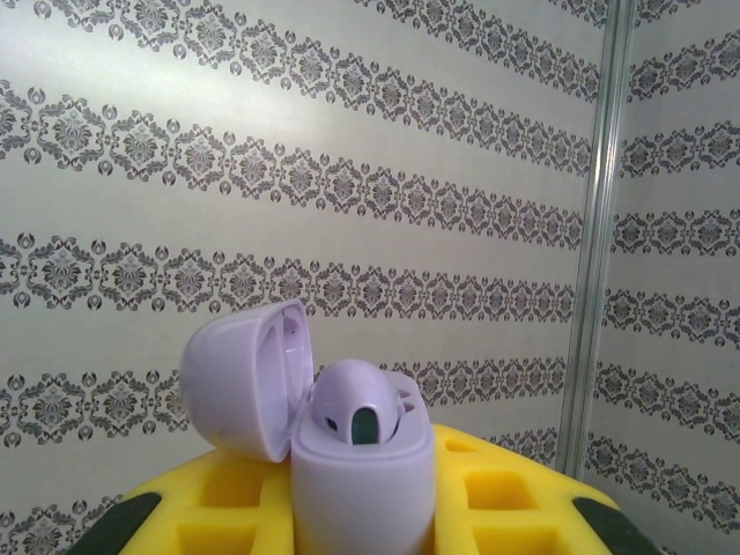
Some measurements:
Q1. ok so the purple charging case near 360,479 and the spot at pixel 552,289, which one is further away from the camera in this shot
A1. the spot at pixel 552,289

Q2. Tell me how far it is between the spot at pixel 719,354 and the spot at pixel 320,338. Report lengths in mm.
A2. about 593 millimetres

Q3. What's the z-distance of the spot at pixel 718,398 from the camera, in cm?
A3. about 66.9 centimetres

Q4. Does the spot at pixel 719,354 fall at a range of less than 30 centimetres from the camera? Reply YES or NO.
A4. NO

